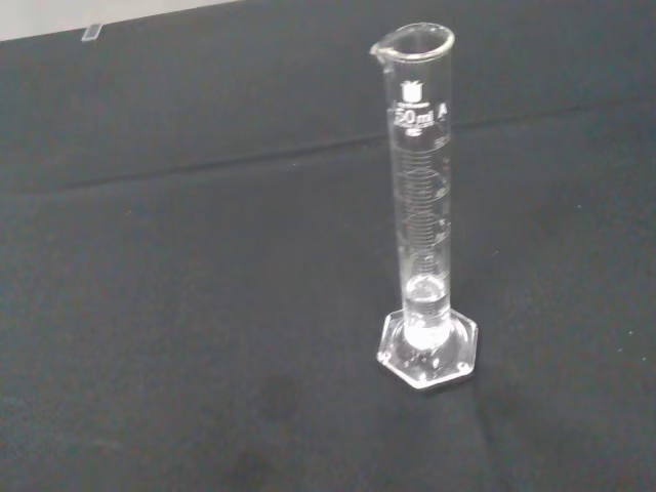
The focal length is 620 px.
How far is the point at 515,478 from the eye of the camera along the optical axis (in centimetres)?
31.9

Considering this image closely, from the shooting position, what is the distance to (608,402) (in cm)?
34.2

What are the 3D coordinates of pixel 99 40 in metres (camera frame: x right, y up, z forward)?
(-0.277, 0.248, 0.758)

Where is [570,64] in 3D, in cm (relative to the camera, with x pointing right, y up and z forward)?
(22.2, 17.0, 58.7)

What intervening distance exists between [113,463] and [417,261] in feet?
0.67

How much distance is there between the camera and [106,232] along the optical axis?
0.50 m

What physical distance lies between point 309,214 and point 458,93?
20.0 cm

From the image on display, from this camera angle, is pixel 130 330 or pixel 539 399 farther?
pixel 130 330

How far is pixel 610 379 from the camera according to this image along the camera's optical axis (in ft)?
1.15

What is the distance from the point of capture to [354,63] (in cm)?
64.2

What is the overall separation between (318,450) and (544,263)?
0.636ft

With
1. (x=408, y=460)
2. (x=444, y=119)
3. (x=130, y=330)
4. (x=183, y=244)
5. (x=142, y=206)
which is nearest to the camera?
(x=444, y=119)

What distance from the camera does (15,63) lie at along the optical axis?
745 mm

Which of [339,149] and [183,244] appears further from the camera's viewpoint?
[339,149]

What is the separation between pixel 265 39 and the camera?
0.70 meters

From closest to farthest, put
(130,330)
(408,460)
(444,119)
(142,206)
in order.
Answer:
(444,119) → (408,460) → (130,330) → (142,206)

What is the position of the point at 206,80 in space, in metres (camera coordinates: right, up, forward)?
(-0.129, 0.174, 0.655)

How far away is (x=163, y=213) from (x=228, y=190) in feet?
0.18

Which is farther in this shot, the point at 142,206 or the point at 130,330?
the point at 142,206

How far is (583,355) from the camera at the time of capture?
1.194 ft

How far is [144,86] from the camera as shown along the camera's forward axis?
26.09 inches

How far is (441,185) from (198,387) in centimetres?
19.9

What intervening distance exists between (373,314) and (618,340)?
145 mm
